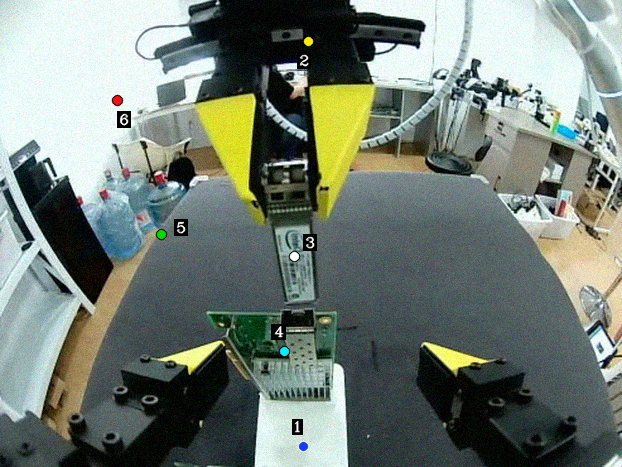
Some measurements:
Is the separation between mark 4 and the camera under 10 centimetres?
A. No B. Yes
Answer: A
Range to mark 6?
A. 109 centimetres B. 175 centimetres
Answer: B
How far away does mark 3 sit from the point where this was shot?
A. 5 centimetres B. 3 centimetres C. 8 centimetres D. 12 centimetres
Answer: D
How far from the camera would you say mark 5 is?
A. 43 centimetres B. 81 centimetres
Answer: A
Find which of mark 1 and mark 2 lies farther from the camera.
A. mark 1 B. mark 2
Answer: A
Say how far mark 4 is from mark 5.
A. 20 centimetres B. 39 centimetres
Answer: B
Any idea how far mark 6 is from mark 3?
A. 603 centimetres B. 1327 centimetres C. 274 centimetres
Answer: C
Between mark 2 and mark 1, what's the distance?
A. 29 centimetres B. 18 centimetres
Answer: A
